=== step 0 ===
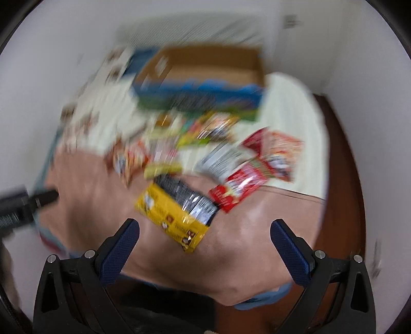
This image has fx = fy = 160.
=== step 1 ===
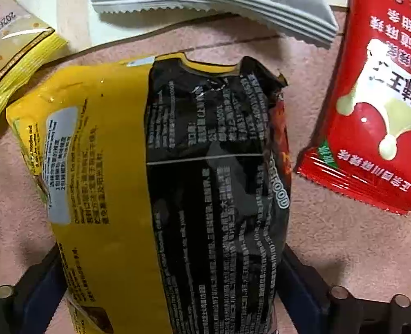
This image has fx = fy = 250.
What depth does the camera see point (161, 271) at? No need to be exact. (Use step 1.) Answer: About 75 mm.
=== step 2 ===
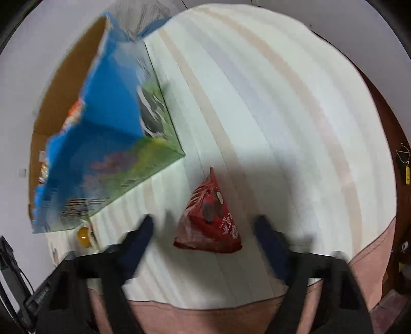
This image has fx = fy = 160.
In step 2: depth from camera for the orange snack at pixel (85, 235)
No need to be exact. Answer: That's 200 mm.
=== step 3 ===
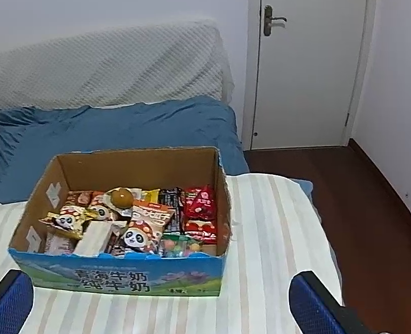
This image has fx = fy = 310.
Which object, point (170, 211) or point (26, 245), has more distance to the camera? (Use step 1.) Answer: Point (26, 245) is further away.
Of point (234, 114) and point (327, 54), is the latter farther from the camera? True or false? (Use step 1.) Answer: true
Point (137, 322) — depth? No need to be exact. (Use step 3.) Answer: The camera is 425 mm from point (137, 322).
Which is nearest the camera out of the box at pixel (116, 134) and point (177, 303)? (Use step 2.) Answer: Should be the box at pixel (116, 134).
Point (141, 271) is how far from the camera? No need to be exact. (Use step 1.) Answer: It's 75 mm away.
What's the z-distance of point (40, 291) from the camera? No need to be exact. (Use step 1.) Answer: Around 64 mm.
